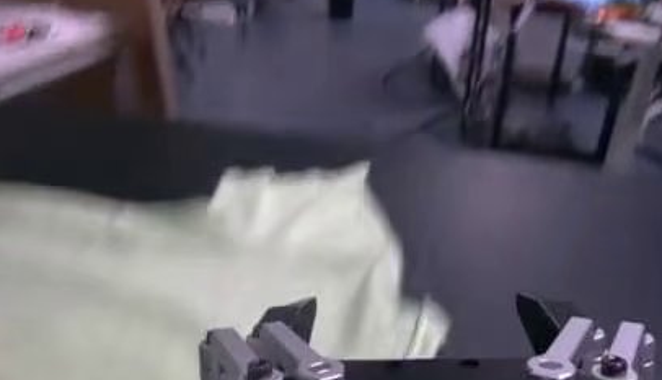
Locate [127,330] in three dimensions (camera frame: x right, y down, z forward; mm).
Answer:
(-144, 101, 406)

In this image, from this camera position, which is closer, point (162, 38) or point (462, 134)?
point (162, 38)

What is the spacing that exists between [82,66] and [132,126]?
0.547 meters

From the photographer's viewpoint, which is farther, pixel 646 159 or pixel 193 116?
pixel 193 116

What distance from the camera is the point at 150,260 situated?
478 mm

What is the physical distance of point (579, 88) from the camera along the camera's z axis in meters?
3.515

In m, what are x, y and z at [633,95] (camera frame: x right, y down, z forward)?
(0.929, -0.291, 1.544)

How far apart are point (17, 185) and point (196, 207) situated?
196 millimetres

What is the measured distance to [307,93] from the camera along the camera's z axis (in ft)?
10.850

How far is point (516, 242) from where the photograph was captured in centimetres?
50.7

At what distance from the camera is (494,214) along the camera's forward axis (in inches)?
21.61

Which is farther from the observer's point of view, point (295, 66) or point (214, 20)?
point (214, 20)

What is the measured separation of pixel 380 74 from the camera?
3677mm

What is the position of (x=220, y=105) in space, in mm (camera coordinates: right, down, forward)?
(-608, -479, 3106)

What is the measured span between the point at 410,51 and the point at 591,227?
3894 mm

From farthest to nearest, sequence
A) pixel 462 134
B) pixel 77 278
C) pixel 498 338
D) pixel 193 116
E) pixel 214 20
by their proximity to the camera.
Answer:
pixel 214 20
pixel 193 116
pixel 462 134
pixel 77 278
pixel 498 338

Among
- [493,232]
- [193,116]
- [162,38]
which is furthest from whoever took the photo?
[193,116]

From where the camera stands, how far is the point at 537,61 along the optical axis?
3.837m

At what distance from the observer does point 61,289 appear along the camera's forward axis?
44.3cm

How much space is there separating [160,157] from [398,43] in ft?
13.420

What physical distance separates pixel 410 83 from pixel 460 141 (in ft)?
3.213

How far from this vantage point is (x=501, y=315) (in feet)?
1.371

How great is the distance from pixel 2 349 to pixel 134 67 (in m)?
1.088
